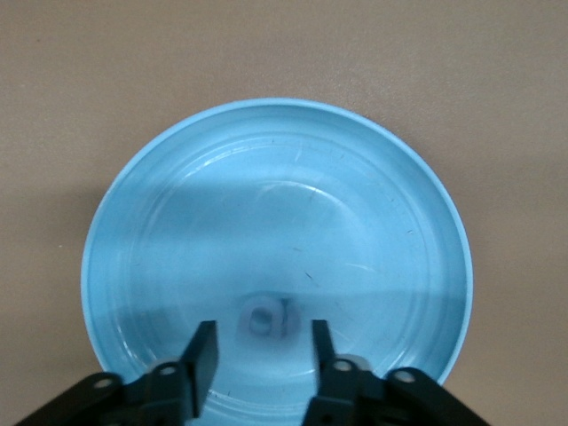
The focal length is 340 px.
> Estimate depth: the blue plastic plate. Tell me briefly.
I'd say 18.8 cm.
